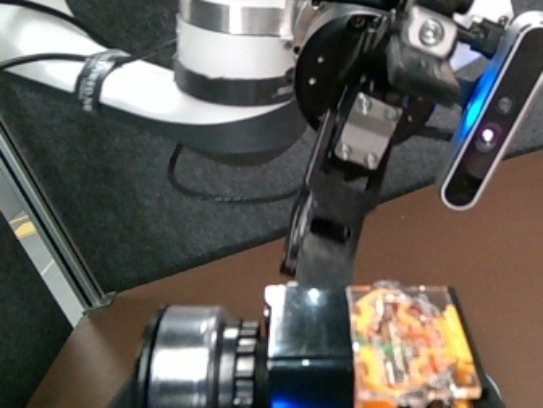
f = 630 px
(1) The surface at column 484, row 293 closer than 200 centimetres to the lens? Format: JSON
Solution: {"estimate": true}
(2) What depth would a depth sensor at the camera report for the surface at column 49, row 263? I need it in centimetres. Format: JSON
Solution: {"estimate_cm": 142.3}
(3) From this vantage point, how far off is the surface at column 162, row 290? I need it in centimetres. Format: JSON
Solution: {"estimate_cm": 139.8}
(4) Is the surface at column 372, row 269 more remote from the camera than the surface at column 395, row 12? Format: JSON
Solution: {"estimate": true}
